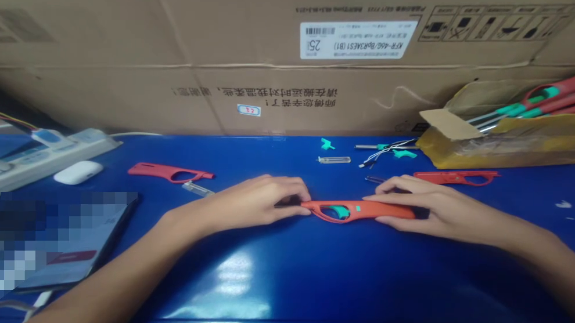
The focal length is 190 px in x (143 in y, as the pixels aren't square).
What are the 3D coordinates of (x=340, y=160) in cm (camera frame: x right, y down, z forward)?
(10.1, -0.2, 35.0)

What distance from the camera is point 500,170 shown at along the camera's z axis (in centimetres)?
31.2

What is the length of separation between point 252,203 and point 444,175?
336 mm

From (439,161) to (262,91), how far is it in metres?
0.359

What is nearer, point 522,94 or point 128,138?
point 522,94

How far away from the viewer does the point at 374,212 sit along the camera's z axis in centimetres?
23.4

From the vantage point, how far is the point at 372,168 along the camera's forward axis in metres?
0.335

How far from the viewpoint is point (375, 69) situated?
292 millimetres

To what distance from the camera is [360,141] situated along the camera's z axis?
0.390 meters

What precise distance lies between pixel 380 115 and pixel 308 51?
19.5 centimetres

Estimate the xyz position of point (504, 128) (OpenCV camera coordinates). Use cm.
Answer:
(28.9, -5.8, 23.7)

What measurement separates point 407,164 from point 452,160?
0.223ft

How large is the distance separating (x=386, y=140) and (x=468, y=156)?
5.58 inches

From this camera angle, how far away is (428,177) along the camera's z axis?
1.015ft

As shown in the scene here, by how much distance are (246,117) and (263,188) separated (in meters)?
0.250

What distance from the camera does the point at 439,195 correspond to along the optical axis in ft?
0.635

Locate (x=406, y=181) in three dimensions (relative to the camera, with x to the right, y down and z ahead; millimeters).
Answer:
(157, 36, 234)

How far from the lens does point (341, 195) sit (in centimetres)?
29.6

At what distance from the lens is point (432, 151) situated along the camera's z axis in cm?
34.2
